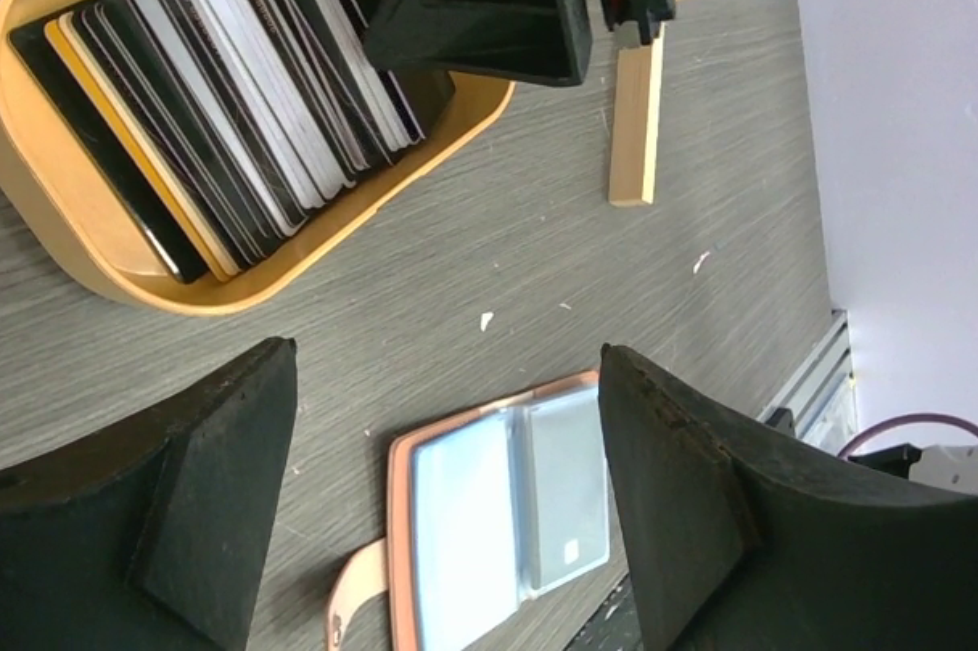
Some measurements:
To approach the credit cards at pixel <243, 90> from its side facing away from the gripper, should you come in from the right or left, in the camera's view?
Left.
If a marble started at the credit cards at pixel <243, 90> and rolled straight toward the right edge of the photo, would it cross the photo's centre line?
Yes.
